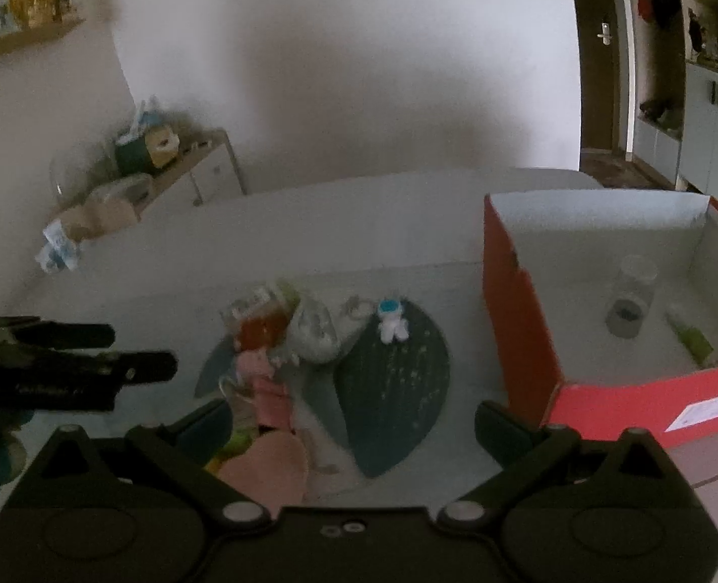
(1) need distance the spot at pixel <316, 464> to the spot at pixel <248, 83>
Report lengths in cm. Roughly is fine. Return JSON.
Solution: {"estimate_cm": 126}
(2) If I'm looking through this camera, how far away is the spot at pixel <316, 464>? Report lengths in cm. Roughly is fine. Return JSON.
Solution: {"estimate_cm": 26}
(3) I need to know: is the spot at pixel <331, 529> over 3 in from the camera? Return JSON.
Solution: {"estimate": false}
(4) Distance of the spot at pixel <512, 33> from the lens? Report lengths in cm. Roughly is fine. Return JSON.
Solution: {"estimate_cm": 93}
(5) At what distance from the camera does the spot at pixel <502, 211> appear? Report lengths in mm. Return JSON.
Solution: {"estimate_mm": 314}
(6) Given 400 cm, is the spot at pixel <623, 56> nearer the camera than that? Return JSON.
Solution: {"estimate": true}
